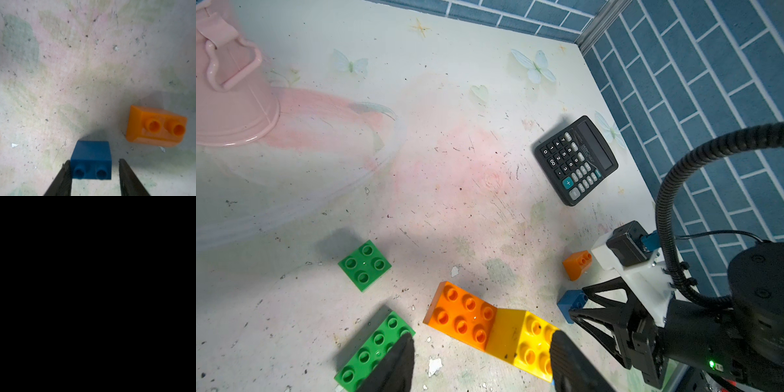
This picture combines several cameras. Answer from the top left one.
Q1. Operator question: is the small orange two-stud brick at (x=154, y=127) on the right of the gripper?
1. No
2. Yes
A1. 2

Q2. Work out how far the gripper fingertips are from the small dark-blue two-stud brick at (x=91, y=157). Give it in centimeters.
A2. 1.7 cm

